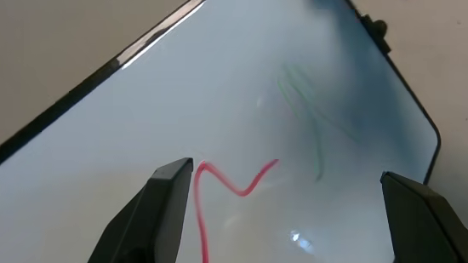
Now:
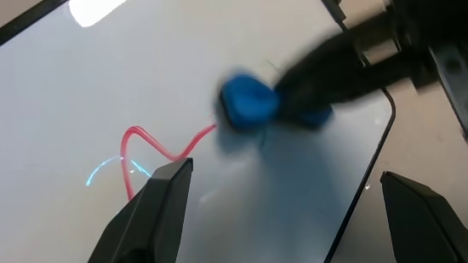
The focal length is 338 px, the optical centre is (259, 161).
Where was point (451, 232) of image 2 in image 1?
on the gripper
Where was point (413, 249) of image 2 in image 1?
on the gripper
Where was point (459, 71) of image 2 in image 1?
moved
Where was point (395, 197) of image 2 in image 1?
on the gripper
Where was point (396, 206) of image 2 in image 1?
on the gripper
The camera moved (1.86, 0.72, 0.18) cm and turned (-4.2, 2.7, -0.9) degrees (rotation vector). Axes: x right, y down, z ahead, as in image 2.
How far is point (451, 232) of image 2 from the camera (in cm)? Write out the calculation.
In image 1: it moves with the camera, so can't triangulate
Depth by eye: about 8.5 cm
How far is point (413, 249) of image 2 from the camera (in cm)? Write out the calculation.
In image 1: it moves with the camera, so can't triangulate
Depth by eye: about 9.9 cm
